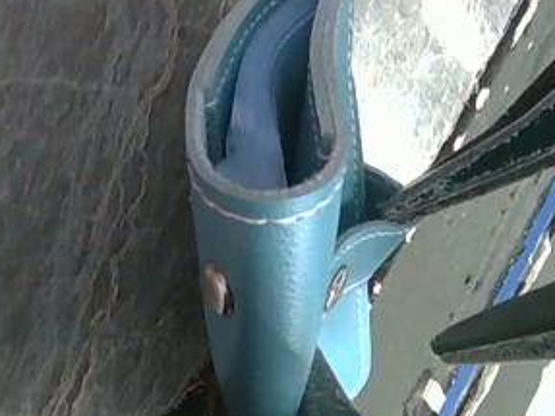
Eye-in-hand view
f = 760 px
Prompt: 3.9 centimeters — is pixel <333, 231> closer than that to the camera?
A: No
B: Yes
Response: A

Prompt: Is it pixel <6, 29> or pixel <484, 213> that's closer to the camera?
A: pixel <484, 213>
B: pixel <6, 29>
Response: B

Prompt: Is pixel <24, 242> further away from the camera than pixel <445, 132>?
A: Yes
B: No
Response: B

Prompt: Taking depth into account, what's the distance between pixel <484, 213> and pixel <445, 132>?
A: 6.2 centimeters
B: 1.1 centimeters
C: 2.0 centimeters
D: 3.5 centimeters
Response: D

